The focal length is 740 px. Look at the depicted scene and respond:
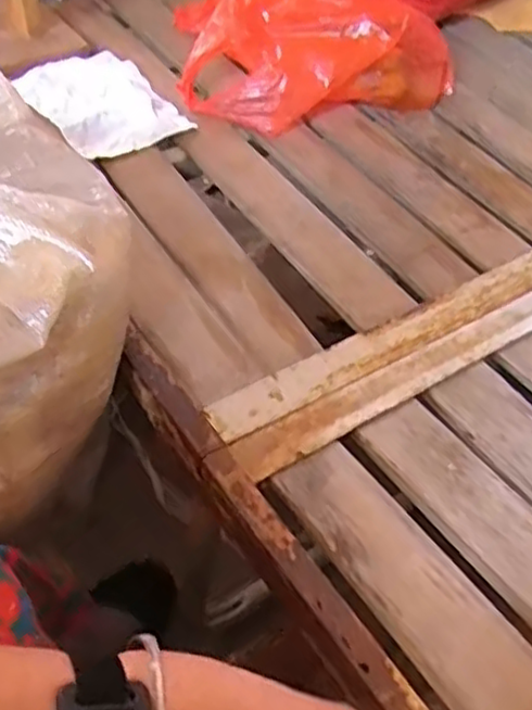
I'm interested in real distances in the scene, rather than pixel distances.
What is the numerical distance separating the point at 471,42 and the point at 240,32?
340 mm

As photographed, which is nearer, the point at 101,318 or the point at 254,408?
the point at 101,318

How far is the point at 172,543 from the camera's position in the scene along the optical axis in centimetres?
86.6

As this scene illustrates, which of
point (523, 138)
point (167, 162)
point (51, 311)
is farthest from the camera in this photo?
point (523, 138)

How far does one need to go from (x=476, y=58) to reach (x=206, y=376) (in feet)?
1.934

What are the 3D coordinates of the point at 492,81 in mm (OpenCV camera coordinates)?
(258, -314, 865)

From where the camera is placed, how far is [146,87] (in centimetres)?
72.9

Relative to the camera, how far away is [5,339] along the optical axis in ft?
1.297

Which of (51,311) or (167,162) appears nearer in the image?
(51,311)

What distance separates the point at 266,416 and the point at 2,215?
0.722 feet

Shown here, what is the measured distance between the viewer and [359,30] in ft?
2.417

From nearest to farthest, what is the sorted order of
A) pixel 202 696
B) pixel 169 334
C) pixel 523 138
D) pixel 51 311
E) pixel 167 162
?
pixel 202 696, pixel 51 311, pixel 169 334, pixel 167 162, pixel 523 138

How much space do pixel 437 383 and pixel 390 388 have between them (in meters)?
0.037

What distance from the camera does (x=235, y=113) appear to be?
0.713 m

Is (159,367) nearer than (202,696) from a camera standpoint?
No

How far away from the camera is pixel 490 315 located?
61.7 centimetres

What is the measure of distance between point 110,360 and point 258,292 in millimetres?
163

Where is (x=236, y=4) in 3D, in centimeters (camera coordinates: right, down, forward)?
(-3.0, -34.1, 71.0)

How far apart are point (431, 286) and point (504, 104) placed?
31.2cm

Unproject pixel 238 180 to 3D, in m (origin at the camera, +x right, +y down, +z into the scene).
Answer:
(-0.026, -0.160, 0.676)

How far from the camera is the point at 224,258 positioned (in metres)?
0.604

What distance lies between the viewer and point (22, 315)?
1.347 feet

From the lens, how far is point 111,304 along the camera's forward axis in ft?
1.477
